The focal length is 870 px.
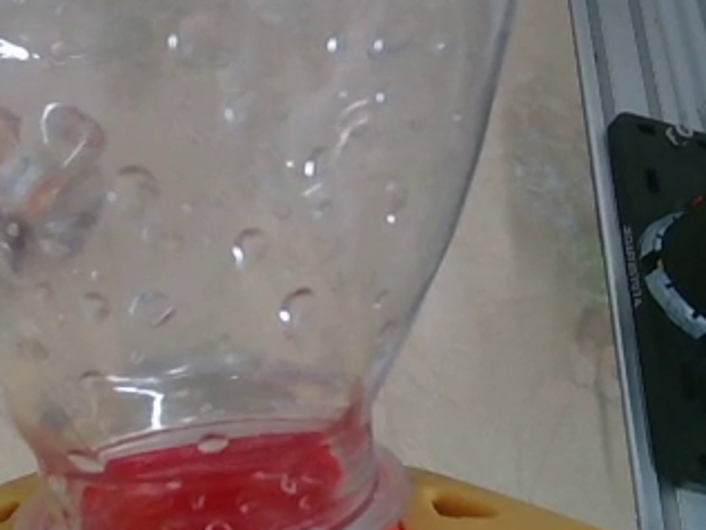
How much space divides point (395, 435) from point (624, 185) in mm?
194

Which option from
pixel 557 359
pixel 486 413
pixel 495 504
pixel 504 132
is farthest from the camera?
pixel 504 132

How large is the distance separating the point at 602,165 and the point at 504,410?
0.161m

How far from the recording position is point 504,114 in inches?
18.48

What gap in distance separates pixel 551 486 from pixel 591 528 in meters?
0.304

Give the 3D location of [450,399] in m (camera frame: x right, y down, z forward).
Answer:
(0.039, 0.055, 0.374)

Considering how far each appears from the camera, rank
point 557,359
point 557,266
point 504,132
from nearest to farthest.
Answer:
point 557,359
point 557,266
point 504,132

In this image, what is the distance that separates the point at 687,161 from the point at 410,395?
220mm

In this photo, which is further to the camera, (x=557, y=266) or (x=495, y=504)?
(x=557, y=266)

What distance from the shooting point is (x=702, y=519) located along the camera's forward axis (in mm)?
389

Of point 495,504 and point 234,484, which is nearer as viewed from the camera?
point 234,484

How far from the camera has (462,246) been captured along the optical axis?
0.416 meters

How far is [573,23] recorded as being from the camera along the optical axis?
53.1 centimetres

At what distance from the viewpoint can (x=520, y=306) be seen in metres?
0.411

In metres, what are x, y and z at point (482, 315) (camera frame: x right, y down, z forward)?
(0.056, 0.021, 0.401)

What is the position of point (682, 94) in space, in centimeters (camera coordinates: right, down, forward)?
(18.8, -9.9, 52.7)

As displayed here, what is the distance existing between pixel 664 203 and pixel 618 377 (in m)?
0.103

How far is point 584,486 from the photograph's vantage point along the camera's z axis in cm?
37.7

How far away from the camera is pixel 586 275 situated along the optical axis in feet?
1.425

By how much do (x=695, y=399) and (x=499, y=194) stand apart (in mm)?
124

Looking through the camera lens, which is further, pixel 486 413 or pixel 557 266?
pixel 557 266

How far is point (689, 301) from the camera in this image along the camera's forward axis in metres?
0.415

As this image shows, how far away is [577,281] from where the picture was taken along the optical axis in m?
0.430
